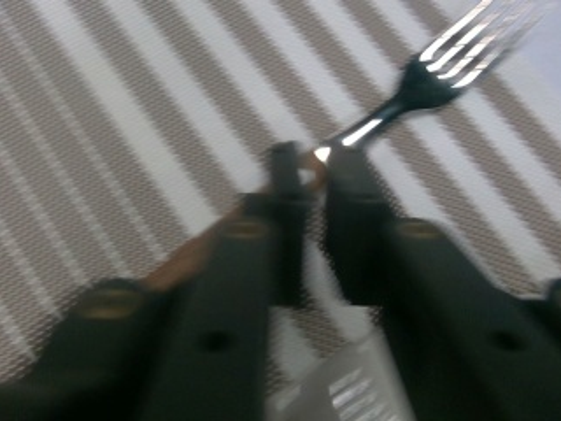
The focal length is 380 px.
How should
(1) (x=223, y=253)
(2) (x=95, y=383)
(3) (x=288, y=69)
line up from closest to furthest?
(2) (x=95, y=383)
(1) (x=223, y=253)
(3) (x=288, y=69)

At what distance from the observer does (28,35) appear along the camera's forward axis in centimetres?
14.1

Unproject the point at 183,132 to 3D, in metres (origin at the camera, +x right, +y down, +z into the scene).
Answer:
(-0.035, -0.028, 0.137)

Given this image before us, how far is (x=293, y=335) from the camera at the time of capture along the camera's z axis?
0.12 m

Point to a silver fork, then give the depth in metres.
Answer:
(442, 65), 0.150 metres

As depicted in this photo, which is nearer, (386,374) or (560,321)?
(560,321)

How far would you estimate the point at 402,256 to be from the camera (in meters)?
0.07

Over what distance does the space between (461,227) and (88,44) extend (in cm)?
15.3

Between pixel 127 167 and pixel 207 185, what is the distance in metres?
0.03

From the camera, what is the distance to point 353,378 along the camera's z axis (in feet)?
0.40

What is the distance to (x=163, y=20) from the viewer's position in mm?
146

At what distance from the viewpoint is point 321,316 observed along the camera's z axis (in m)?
0.13

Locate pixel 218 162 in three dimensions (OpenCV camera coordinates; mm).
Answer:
(-22, -17, 136)

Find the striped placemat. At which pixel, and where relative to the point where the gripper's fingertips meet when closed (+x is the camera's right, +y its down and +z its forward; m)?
(92,132), offset (-0.073, -0.023, 0.027)

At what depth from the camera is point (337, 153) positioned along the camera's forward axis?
4.14 inches

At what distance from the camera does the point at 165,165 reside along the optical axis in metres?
0.13

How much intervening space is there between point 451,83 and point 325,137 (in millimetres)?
57

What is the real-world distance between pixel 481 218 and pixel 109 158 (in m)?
0.14

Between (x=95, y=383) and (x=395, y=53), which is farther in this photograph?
(x=395, y=53)
